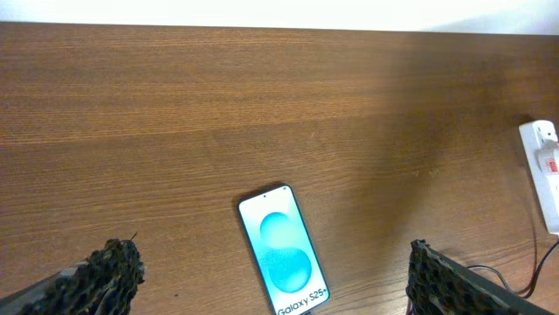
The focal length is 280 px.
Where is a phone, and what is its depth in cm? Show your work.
Location: (292, 275)
Endpoints: (257, 262), (310, 243)
Apparent size = sqrt((310 - 257)^2 + (262 - 243)^2) = 56 px
True size: about 7.2 cm
Distance from the camera = focal length * true size / apparent size = 280 * 7.2 / 56 = 36.0 cm
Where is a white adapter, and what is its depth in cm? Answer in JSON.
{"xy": [538, 134], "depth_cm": 51.9}
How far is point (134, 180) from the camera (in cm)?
33.3
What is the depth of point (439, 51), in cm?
51.9
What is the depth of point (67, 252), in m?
0.300
